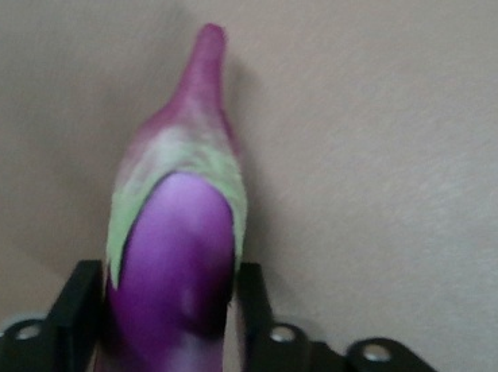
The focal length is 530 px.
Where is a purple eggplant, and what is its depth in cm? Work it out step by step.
Pixel: (177, 212)
Edge pixels: (109, 223), (242, 238)
Size in pixels = √((242 - 109)² + (238 - 223)²) = 134 px
Real size ≈ 3.5 cm
Depth = focal length · real size / size in pixels = 530 · 3.5 / 134 = 13.8 cm
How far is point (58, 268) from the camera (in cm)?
17.0
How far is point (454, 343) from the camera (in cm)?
15.9
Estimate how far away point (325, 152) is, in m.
0.160
